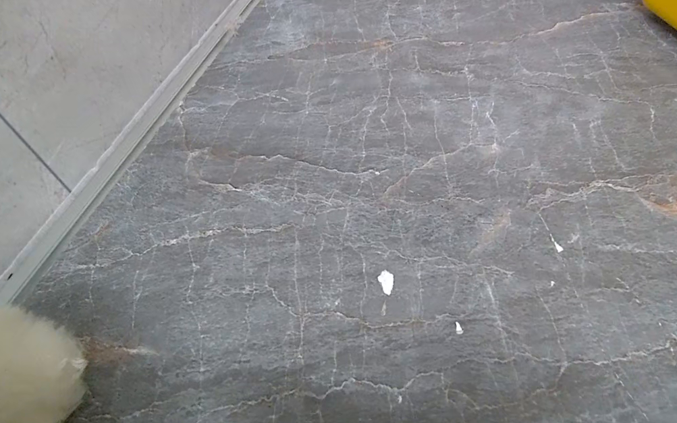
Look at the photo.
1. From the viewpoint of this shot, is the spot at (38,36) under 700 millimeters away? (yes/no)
Yes.
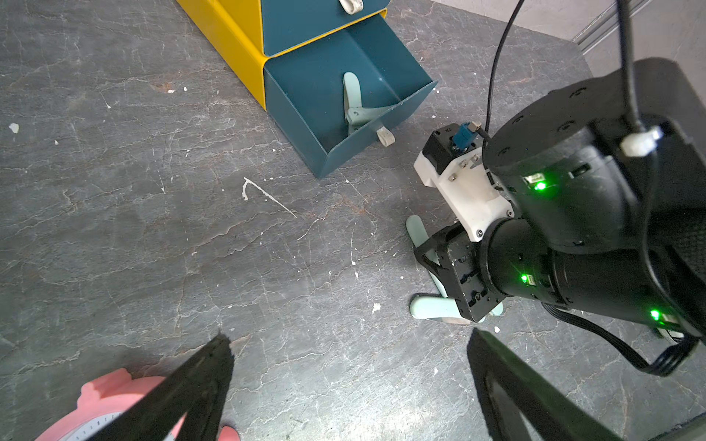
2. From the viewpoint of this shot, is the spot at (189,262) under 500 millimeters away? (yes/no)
Yes.
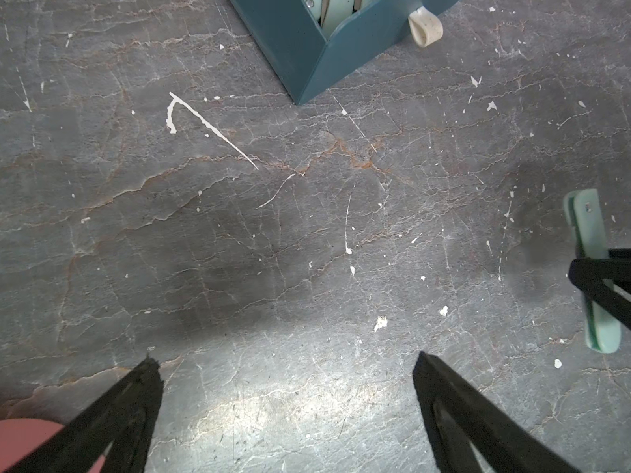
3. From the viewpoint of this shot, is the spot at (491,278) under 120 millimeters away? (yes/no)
No.
